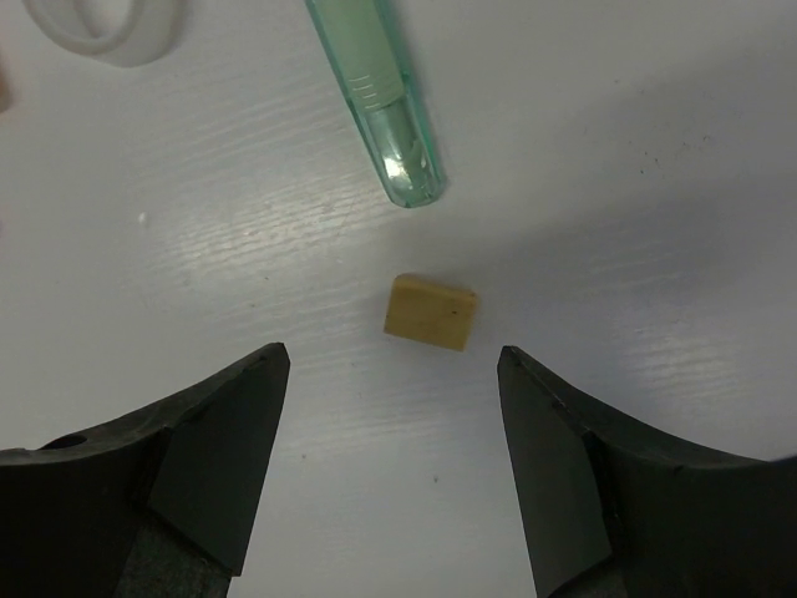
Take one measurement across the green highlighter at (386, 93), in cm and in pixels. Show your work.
Physical size: about 2.5 cm
Endpoints: (350, 108), (416, 82)
Size in the image = sqrt((416 - 350)^2 + (108 - 82)^2) = 71 px
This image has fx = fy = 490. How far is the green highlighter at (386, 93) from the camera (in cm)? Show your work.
Depth = focal length * physical size / size in the image = 490 * 2.5 / 71 = 17.3 cm
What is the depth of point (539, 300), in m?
0.19
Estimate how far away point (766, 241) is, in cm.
17.4
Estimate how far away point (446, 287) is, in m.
0.19
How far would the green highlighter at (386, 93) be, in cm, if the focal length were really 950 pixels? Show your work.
Depth = focal length * physical size / size in the image = 950 * 2.5 / 71 = 33.5 cm
